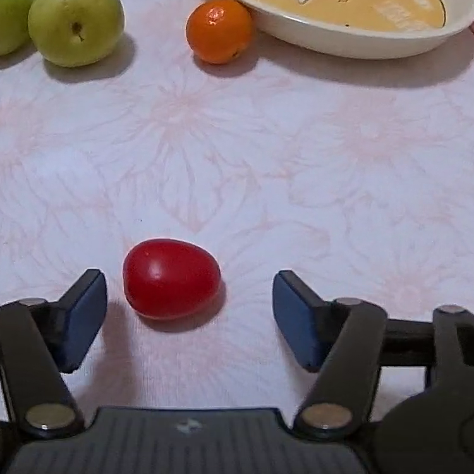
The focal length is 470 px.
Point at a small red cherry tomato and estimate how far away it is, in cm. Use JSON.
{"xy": [171, 280], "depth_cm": 15.9}
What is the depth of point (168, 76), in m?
0.258
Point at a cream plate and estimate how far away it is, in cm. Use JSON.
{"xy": [343, 11], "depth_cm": 28.7}
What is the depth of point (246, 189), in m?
0.209
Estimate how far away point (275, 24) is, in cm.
24.4
